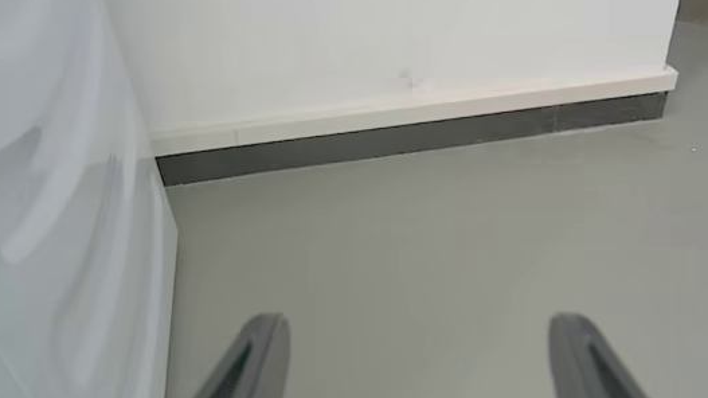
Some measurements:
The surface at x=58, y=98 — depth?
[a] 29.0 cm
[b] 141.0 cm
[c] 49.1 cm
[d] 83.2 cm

c

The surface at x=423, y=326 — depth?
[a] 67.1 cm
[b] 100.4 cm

a

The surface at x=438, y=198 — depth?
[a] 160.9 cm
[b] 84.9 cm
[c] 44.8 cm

b

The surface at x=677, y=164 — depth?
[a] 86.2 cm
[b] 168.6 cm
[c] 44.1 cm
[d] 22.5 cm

a

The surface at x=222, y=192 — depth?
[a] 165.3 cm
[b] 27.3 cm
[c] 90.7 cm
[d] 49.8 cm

c

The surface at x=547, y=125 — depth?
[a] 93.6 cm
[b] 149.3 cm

a

